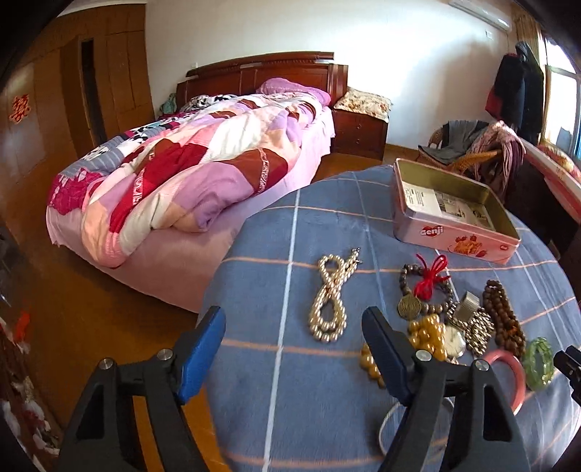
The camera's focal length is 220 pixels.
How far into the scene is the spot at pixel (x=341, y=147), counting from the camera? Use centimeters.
199.8
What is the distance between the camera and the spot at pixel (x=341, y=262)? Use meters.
0.216
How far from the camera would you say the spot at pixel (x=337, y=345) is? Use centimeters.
16.3
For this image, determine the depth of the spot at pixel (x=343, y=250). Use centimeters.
23.8
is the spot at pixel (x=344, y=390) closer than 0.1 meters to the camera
nope
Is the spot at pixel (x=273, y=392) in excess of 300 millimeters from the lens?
nope
